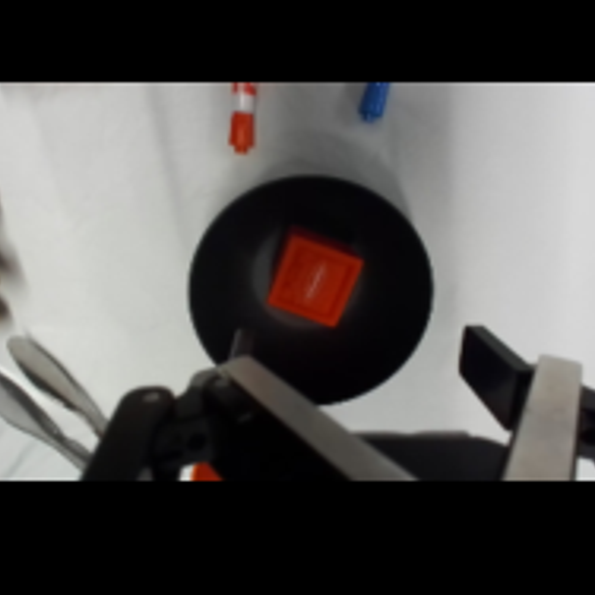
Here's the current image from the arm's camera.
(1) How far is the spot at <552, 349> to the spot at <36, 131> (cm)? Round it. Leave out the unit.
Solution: 48
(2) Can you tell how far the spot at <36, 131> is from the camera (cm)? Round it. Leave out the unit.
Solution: 29
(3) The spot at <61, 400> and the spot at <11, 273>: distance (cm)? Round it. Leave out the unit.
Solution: 12
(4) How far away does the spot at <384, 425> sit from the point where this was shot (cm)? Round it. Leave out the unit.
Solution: 39
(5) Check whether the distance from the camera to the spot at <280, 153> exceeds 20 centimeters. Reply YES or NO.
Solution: YES
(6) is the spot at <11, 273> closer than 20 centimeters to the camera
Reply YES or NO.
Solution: NO
